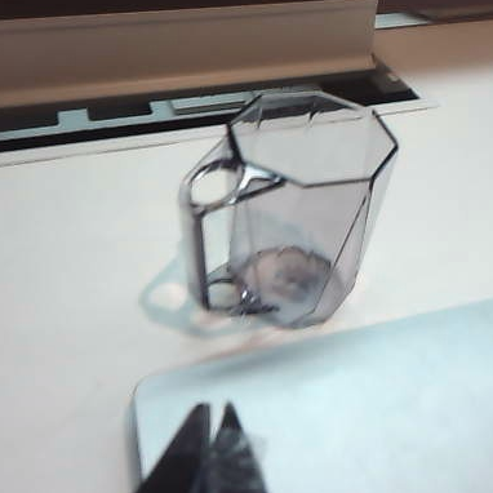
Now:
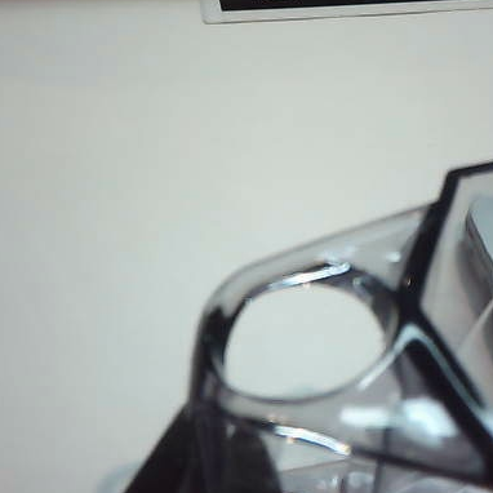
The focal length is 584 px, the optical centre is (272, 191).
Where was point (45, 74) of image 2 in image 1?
out of view
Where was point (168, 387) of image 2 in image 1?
out of view
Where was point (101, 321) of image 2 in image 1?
out of view
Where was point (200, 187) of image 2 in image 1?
out of view
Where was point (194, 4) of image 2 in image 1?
out of view
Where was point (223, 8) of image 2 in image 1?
out of view
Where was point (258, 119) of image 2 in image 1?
out of view
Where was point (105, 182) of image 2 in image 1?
out of view
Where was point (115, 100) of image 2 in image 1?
out of view
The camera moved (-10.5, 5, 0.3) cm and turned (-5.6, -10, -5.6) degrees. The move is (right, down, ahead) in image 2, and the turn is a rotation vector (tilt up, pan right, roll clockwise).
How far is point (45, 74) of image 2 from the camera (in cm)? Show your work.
Same point in image 1: out of view, so can't triangulate
Depth by eye: about 36.4 cm
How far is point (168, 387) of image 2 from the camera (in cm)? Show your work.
Same point in image 1: out of view, so can't triangulate
Depth by eye: about 22.2 cm
